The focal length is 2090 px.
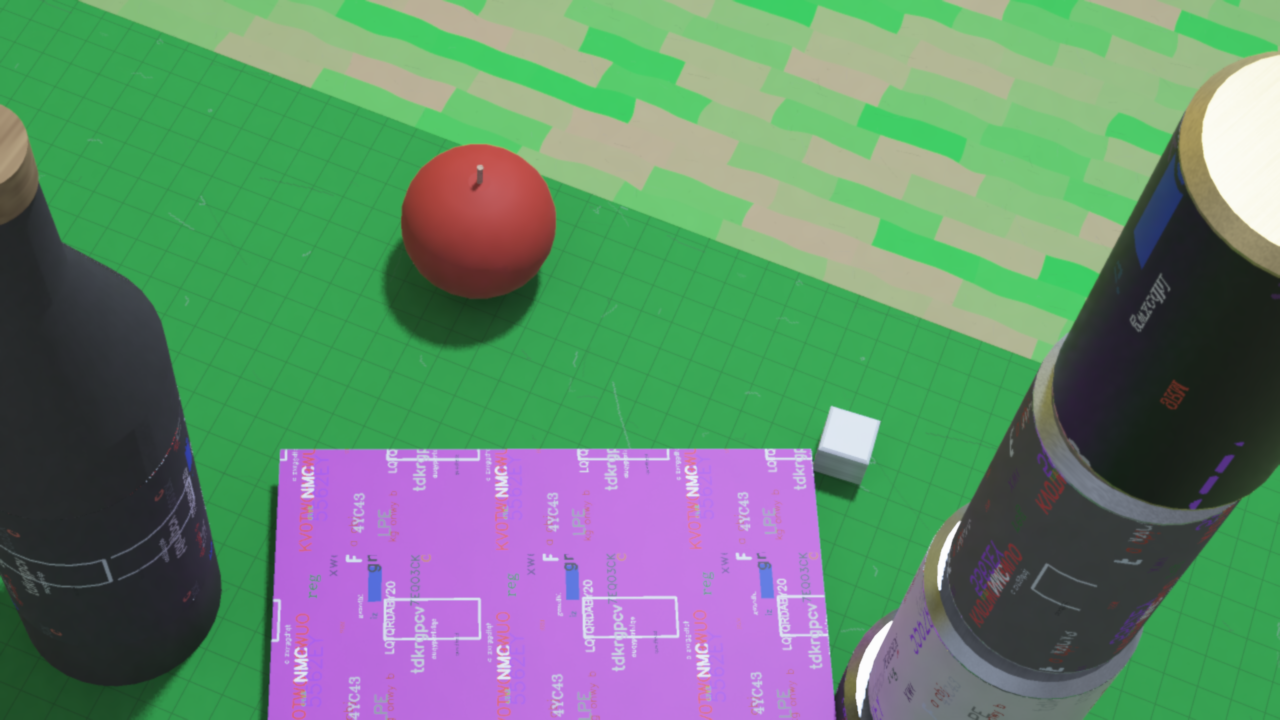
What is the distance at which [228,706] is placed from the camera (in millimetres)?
791

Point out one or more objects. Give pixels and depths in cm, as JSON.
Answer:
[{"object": "cube", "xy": [846, 445], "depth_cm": 84.3}]

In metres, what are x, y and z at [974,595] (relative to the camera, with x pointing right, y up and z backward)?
(0.105, -0.074, -0.655)

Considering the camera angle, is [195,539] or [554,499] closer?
[195,539]

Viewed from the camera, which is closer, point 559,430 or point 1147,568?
point 1147,568

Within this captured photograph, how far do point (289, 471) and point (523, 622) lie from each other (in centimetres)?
11.1

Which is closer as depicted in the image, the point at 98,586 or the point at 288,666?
the point at 98,586

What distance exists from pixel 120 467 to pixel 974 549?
266 millimetres

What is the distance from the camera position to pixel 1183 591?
847 mm

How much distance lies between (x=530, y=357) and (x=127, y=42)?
24.0cm

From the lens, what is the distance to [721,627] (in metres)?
0.803

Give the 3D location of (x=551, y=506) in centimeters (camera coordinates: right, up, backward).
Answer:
(-3.5, -5.8, -82.2)

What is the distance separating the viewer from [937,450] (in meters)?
0.870

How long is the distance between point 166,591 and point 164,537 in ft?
0.127

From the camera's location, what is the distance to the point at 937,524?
85.3cm

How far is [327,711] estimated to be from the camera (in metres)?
0.774

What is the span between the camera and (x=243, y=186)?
2.968 ft

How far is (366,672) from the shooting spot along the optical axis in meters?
0.782
